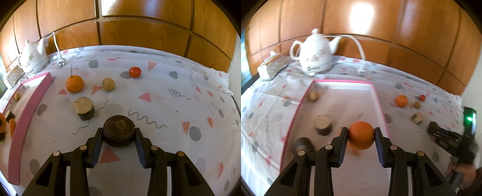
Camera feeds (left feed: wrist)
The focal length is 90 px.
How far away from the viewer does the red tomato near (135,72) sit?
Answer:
20.7 cm.
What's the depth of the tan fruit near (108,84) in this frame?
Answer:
17.5 cm.
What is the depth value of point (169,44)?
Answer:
28.2 cm.
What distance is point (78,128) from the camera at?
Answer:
13.1 cm.
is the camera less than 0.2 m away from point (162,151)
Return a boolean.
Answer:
True
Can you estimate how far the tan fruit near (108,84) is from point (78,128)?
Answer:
9.8 cm.
